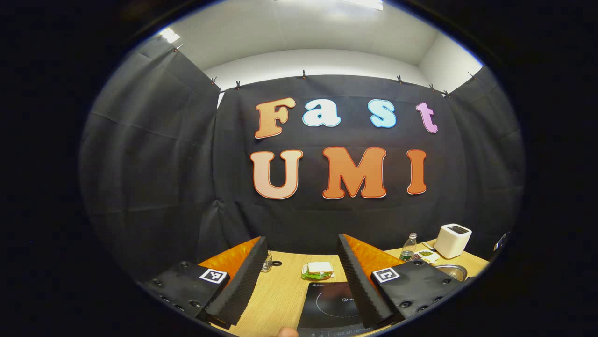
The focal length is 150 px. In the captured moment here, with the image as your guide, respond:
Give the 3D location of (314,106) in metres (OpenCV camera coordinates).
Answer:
(0.096, -0.473, 0.880)

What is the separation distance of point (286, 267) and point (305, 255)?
6.10 inches

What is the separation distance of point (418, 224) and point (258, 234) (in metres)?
1.016

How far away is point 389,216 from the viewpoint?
702 millimetres

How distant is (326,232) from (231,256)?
76.1 cm

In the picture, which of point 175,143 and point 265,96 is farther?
point 265,96

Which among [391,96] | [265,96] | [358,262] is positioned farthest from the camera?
[265,96]

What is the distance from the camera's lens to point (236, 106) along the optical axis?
39.49 inches

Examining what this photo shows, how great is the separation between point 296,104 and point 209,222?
1023 millimetres

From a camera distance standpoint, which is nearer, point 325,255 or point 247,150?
point 325,255

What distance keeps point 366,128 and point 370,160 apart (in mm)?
225

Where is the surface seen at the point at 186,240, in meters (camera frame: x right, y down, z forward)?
(-0.585, 0.410, 0.526)

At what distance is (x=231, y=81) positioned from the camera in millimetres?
1159

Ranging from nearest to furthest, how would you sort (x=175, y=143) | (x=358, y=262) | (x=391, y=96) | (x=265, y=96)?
(x=358, y=262) < (x=175, y=143) < (x=391, y=96) < (x=265, y=96)

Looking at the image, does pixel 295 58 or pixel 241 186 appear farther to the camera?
pixel 295 58

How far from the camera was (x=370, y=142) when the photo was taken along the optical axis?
0.777m

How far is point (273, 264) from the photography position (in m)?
0.565

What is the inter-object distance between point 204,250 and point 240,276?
0.884m

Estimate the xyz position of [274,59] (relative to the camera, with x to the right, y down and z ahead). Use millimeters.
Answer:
(-259, -1312, 1129)

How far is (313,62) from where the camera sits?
3.334 ft

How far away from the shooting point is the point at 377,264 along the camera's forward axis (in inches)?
2.94

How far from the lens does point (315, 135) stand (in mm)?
846

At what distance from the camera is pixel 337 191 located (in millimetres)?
771
